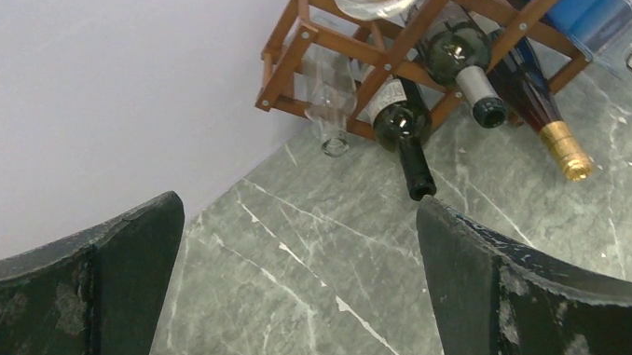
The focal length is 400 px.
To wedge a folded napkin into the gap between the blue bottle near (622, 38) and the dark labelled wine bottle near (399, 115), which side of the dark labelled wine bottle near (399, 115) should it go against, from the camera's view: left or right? Right
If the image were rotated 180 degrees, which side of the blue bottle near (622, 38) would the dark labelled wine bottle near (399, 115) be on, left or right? Right
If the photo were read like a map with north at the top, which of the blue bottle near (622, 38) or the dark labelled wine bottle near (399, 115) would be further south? The dark labelled wine bottle
